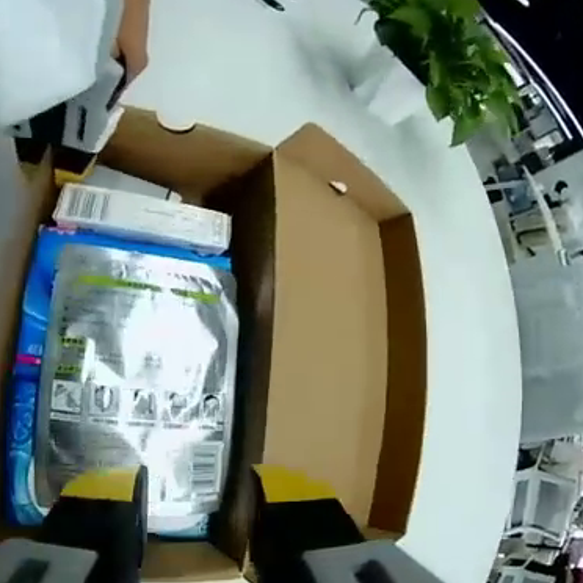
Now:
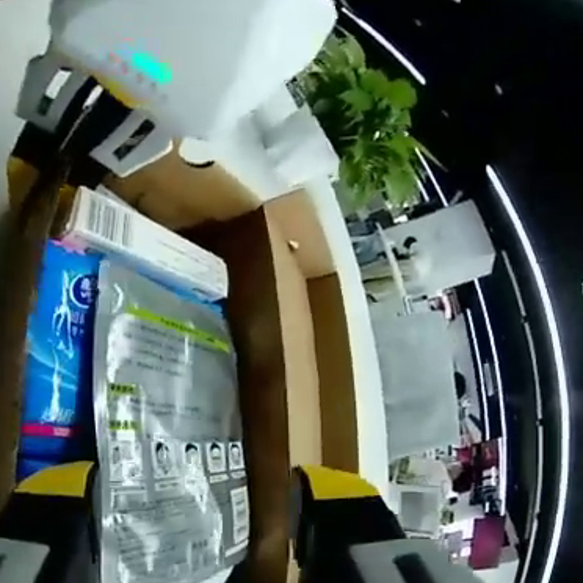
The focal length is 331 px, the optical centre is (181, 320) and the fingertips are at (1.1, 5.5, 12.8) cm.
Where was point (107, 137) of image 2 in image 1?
[64, 128]
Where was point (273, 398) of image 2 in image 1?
[265, 352]
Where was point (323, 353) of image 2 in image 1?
[395, 308]
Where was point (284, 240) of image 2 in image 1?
[324, 184]
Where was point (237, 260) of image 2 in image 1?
[256, 212]
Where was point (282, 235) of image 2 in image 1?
[319, 179]
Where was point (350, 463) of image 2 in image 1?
[415, 439]
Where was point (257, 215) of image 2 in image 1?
[268, 163]
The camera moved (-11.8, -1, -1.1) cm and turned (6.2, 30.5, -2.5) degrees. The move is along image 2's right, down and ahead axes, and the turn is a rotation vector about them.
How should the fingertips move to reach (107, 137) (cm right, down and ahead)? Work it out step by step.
Same point in image 1: (64, 128)
Lens distortion: large, but it has little effect on this depth
Corrected for the turn = (64, 128) rotated by (-6.2, -30.5, 2.5) degrees = (-177, 94)
Shift in x = -177 - 107 = -284 px
Pixels from centre = -177 - 181 = -358 px
Depth = (focal length * move right - pixels from centre * move ahead) / shift = (331 * (-11.8) - (-358) * (-1.1)) / (-284) = (-3905.8 - 393.8) / (-284) = -4299.6 / (-284) = 15.1 cm
Right of the camera ≈ -3.9 cm
Down from the camera ≈ -9.6 cm
From the fingertips = (right, down, depth) - fingertips = (-3.9, -9.6, 15.1) - (1.1, 5.5, 12.8) = (-5.0, -15.1, 2.3) cm
Would closing now pinch that exact spot? no
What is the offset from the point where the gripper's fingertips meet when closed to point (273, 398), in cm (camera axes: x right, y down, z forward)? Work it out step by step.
Same point in image 1: (265, 352)
Lens distortion: small
Corrected for the turn = (265, 352) rotated by (-6.2, -30.5, 2.5) degrees = (82, 390)
Shift in x = 82 - 273 = -191 px
Pixels from centre = 82 - 181 = -99 px
Depth = (focal length * move right - pixels from centre * move ahead) / shift = (331 * (-11.8) - (-99) * (-1.1)) / (-191) = (-3905.8 - 108.9) / (-191) = -4014.7 / (-191) = 21.0 cm
Right of the camera ≈ 6.1 cm
Down from the camera ≈ 5.2 cm
From the fingertips = (right, down, depth) - fingertips = (6.1, 5.2, 21.0) - (1.1, 5.5, 12.8) = (5.0, -0.3, 8.2) cm
Would closing now pinch that exact spot? no
